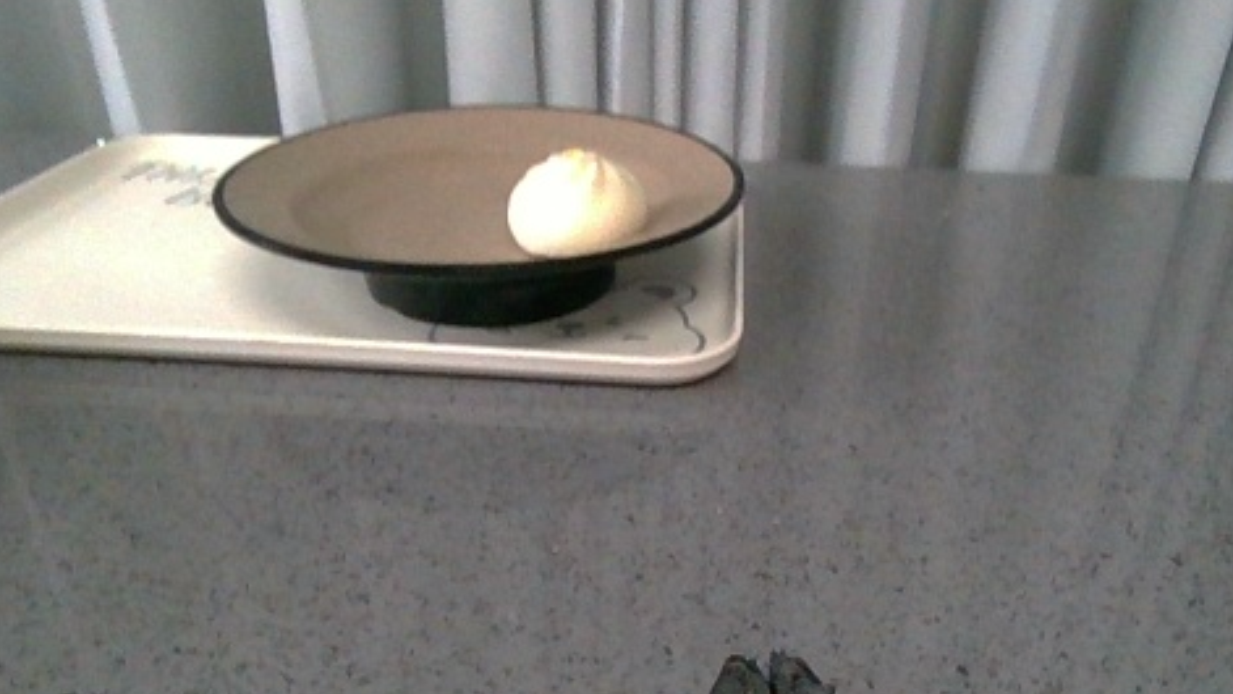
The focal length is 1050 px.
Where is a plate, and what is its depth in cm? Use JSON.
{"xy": [396, 200], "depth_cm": 49.8}
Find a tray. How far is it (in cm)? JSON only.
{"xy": [106, 255], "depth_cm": 50.9}
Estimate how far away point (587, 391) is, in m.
0.397
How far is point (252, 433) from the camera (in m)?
0.366
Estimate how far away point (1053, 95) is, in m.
0.643
